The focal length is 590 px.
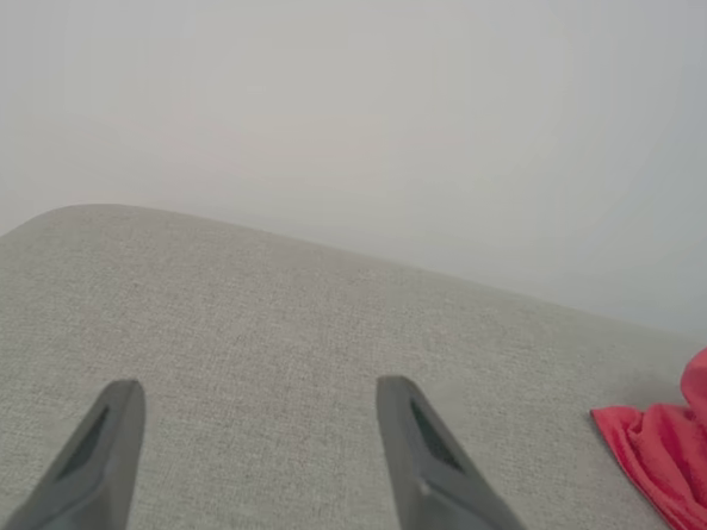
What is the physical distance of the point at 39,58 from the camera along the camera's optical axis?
1.795ft

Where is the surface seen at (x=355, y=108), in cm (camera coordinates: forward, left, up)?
(56.4, -0.1, 14.6)

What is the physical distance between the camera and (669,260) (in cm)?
64.5

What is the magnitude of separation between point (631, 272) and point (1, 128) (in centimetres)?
68.0

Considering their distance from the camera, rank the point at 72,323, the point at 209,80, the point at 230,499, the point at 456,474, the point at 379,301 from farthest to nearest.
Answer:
the point at 209,80 > the point at 379,301 > the point at 72,323 > the point at 230,499 > the point at 456,474

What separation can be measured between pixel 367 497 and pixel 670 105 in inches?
18.62

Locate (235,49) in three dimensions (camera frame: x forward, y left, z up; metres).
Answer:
(0.538, 0.108, 0.198)

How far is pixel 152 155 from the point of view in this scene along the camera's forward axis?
0.593 m

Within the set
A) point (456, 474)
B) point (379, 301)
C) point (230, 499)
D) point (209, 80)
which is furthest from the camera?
point (209, 80)

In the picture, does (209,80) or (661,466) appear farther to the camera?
(209,80)

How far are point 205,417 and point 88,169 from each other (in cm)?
42.1

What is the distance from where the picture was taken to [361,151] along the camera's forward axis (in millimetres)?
586

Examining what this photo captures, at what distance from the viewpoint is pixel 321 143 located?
0.581 meters

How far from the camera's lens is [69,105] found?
569 millimetres

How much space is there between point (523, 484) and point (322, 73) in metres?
0.398

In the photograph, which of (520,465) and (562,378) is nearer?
(520,465)

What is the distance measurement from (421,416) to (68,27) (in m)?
0.579

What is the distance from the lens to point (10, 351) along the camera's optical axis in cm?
30.1

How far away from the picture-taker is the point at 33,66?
21.64 inches

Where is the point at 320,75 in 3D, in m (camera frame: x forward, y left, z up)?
(0.550, 0.032, 0.174)

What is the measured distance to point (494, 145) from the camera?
22.95 inches

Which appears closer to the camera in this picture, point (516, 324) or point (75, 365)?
point (75, 365)

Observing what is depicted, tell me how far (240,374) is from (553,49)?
15.90 inches
